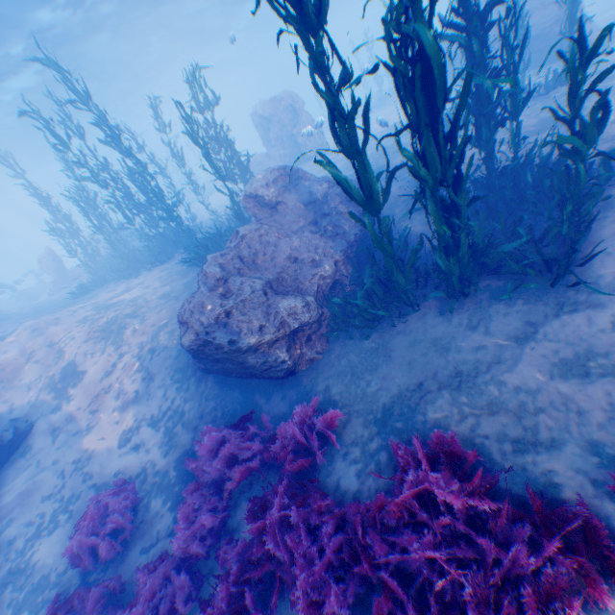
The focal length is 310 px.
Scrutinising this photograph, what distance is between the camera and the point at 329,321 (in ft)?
22.4

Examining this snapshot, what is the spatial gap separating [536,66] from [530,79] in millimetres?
2061

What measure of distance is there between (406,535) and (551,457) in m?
1.82

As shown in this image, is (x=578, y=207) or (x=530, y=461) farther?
(x=578, y=207)

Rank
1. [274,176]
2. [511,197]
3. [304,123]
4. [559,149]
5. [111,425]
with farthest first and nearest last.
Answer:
[304,123]
[274,176]
[111,425]
[511,197]
[559,149]

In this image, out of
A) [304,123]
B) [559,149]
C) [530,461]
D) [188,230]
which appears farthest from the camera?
[304,123]

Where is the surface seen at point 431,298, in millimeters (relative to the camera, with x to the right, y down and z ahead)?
(2545, -187, 6289)

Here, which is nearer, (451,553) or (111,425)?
(451,553)

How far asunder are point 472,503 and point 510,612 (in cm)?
80

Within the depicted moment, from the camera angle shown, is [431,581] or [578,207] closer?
[431,581]

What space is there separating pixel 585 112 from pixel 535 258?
5190 mm

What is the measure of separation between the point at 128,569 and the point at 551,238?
9427 mm

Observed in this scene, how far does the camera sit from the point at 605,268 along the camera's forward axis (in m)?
4.55

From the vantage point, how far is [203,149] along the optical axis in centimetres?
948

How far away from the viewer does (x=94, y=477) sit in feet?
23.2

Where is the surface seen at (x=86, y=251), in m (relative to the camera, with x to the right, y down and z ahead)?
(-12.92, -3.29, 18.02)

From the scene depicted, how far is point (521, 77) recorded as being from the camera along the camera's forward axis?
9.29 metres

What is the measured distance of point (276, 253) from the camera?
7789 millimetres

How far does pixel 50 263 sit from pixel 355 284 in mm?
24456

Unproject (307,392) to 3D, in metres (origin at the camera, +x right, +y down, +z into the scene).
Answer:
(0.01, 1.67, 6.02)

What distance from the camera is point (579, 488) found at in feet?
10.1

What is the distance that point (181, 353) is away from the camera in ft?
27.5

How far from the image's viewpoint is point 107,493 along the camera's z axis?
6.24 metres
